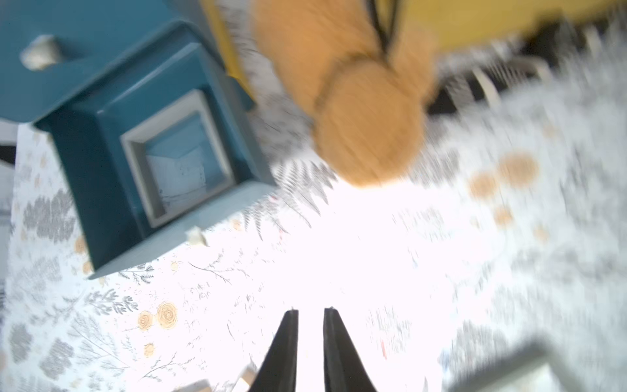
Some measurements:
What's nearer the camera in this picture, point (395, 119) or point (497, 18)?
point (395, 119)
What's nearer the camera in this picture, point (200, 257) or point (165, 187)?
point (165, 187)
What's nearer the camera in this picture, point (136, 128) or point (253, 267)?
point (136, 128)
Estimate, in the real 3D scene, the distance from point (395, 119) to point (521, 132).
0.194 m
Calculate the distance from point (165, 187) to point (253, 267).
0.146 m
Looking at this photo, what's the depth of point (521, 132)?
0.257 m
